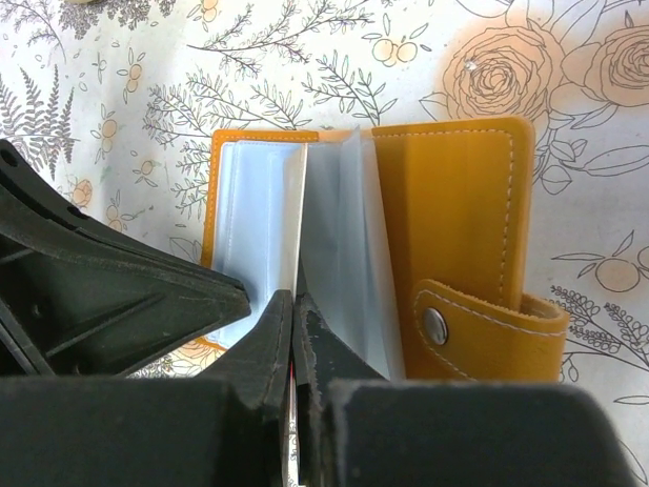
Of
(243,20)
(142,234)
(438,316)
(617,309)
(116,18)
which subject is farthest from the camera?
(116,18)

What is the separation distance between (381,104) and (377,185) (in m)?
0.059

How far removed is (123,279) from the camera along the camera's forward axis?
0.170 m

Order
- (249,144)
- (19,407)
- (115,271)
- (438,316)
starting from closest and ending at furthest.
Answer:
(19,407) < (438,316) < (115,271) < (249,144)

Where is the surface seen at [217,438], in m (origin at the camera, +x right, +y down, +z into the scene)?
(-0.008, 0.014, 0.032)

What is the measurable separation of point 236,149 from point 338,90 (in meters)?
0.051

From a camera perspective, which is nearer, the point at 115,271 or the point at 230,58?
the point at 115,271

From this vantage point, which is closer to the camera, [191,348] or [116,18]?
[191,348]

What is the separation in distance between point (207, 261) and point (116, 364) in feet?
0.206

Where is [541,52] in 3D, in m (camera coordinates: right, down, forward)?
(0.075, -0.067, 0.162)

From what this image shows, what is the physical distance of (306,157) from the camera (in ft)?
0.543

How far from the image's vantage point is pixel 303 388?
0.072 metres

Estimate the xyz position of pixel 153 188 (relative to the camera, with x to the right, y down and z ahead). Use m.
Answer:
(-0.094, -0.030, 0.243)

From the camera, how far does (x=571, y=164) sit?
15.6 cm

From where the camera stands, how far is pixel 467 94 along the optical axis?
17.2 cm

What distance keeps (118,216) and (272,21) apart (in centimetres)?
13.6

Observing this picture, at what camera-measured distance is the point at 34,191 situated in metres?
0.171

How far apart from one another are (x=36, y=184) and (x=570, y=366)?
0.683 feet

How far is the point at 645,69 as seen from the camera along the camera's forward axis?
5.85 inches

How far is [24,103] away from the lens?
30.6 centimetres

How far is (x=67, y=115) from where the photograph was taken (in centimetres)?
28.3

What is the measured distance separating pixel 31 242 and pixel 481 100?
168mm

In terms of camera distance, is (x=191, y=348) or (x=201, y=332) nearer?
(x=201, y=332)
